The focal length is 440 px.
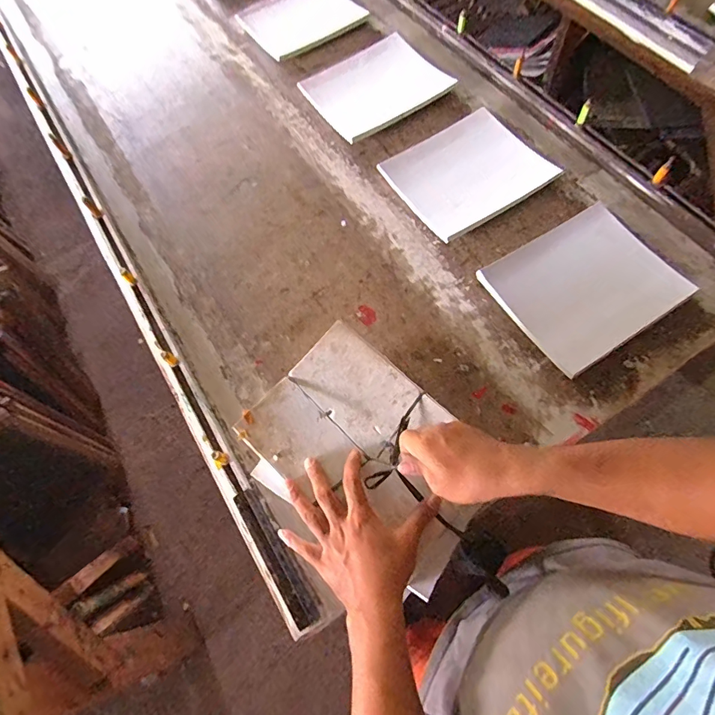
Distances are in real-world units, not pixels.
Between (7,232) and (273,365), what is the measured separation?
62.44 inches

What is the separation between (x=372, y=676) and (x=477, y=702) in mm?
91

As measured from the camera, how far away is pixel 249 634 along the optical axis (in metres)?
1.281

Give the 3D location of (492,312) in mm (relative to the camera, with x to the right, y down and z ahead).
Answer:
(229, -76, 753)

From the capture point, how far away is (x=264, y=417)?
0.570m

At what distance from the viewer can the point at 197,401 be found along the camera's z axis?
0.690m

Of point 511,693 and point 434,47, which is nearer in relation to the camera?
point 511,693

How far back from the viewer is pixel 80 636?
818 mm

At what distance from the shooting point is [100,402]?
154.8 cm

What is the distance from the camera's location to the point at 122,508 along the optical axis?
1386 millimetres

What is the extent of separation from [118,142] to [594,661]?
115.8 cm

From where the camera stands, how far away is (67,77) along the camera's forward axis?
102.9cm

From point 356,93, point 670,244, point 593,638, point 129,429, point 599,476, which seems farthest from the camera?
point 129,429

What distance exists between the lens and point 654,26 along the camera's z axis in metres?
0.972

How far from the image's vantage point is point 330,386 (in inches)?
22.88

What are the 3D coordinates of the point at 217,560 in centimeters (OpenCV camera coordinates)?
(-42.4, 61.6, 134.7)

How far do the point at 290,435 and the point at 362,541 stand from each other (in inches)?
6.24

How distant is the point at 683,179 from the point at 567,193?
2.486 feet

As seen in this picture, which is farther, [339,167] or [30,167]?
[30,167]

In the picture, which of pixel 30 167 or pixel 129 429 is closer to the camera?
pixel 129 429

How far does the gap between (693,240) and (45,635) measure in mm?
1289

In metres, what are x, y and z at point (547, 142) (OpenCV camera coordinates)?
(0.381, -0.431, 0.889)

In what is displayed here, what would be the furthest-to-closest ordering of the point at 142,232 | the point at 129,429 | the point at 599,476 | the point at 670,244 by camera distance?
the point at 129,429 → the point at 142,232 → the point at 670,244 → the point at 599,476
